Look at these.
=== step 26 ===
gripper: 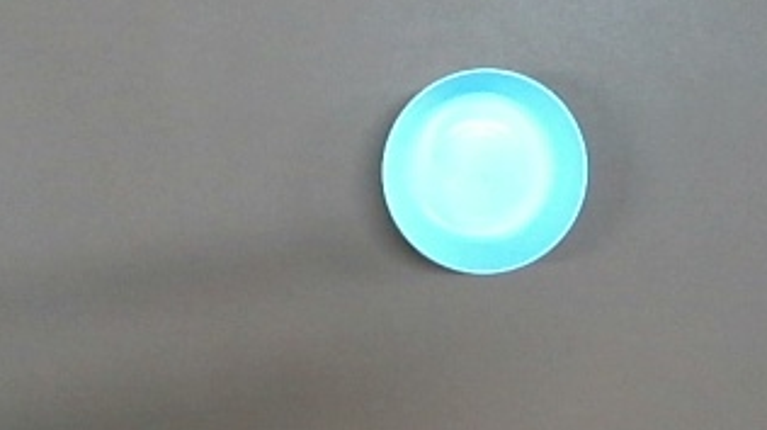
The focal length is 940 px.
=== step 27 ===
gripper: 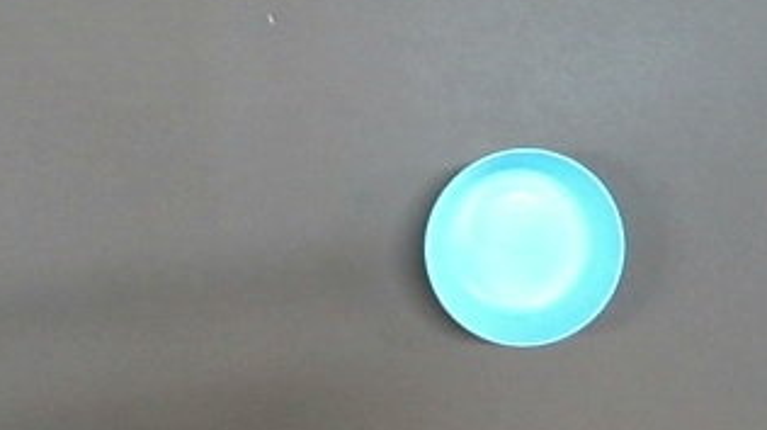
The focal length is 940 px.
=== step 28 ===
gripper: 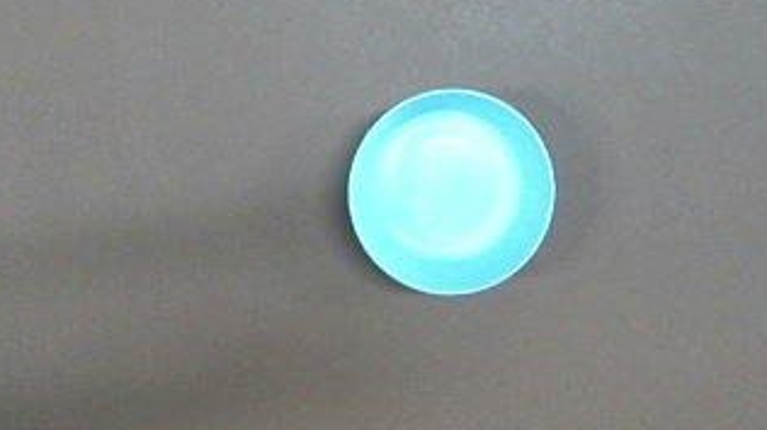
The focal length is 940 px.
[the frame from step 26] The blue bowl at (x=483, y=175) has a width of 12.4 centimeters.
